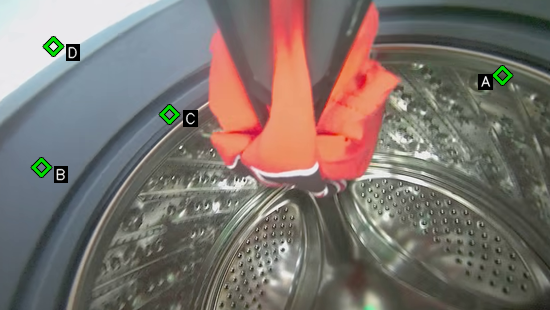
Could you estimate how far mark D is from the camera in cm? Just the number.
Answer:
20.7
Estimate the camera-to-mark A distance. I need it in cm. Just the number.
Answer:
15.9
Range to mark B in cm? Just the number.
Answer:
15.9
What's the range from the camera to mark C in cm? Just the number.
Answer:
25.4
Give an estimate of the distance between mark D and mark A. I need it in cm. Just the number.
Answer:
33.9
